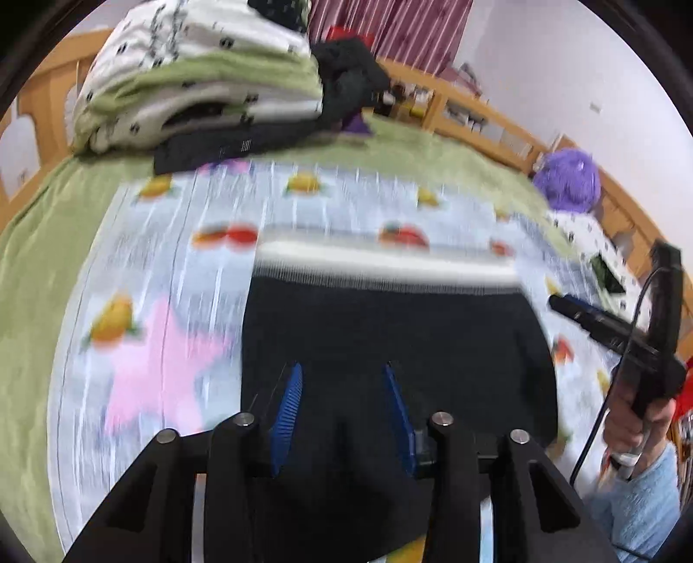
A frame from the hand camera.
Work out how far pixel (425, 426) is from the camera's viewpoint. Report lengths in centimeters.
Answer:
7.1 cm
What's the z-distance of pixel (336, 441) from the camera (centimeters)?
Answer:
16.6 cm
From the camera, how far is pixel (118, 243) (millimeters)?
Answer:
248 mm
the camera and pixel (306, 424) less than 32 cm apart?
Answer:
yes
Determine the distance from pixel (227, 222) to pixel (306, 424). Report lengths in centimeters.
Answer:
26.6 cm
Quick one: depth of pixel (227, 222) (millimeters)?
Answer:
312 mm
